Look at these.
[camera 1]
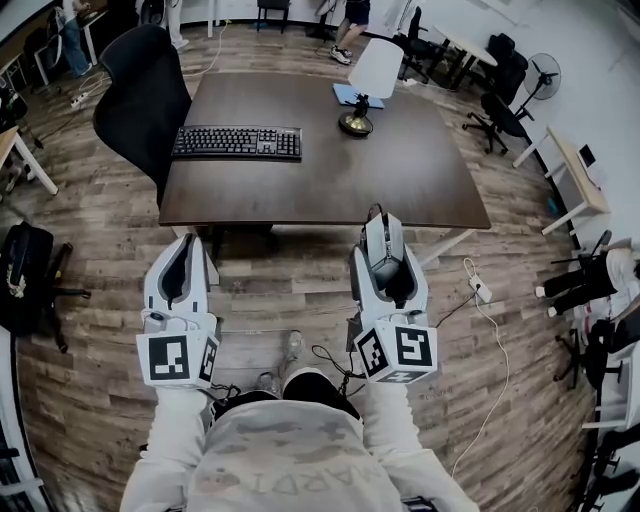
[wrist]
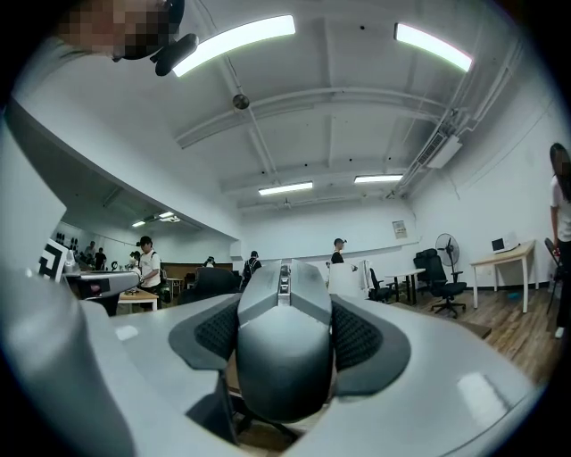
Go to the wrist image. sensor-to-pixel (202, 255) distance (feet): 15
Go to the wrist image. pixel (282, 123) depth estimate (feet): 7
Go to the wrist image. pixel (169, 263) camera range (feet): 16
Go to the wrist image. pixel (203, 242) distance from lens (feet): 15
